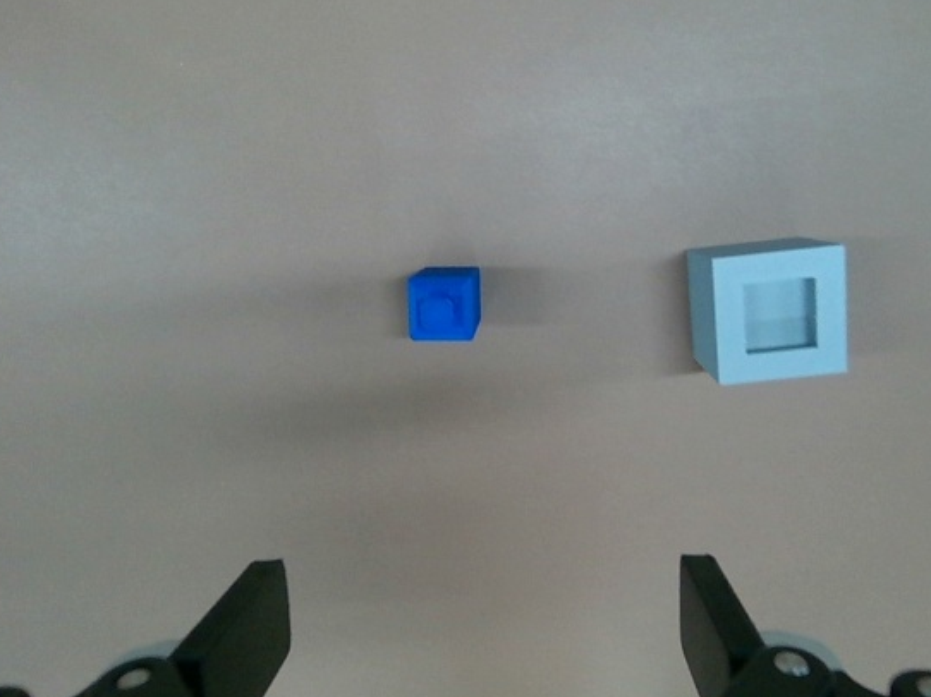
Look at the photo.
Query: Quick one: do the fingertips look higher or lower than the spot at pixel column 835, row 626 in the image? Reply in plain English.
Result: In the image, the fingertips appear higher than the spot at pixel column 835, row 626.
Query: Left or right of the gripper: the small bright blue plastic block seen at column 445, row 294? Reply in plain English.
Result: To center on the small bright blue plastic block seen at column 445, row 294, the arm must translate left.
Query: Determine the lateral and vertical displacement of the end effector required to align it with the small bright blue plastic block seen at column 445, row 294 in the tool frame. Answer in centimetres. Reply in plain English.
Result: To center the small bright blue plastic block seen at column 445, row 294 on the tool axis, the gripper moves 5.2 centimetres left and 3.5 centimetres up.
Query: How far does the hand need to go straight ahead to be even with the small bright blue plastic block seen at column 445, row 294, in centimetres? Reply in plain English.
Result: Along the tool axis, the small bright blue plastic block seen at column 445, row 294 sits beyond the tool tip by 31.4 centimetres.
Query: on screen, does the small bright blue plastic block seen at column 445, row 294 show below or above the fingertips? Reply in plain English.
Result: In the 2D image, the small bright blue plastic block seen at column 445, row 294 is above the fingertips.
